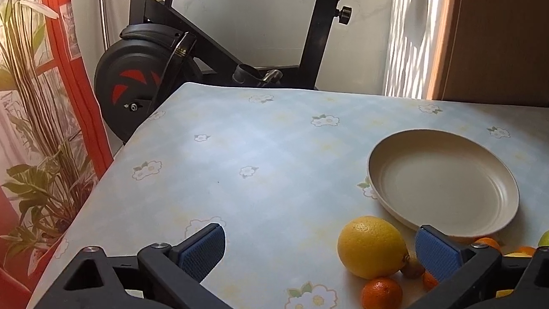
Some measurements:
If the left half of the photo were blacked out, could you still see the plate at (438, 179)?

yes

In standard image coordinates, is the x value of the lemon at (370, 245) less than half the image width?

no

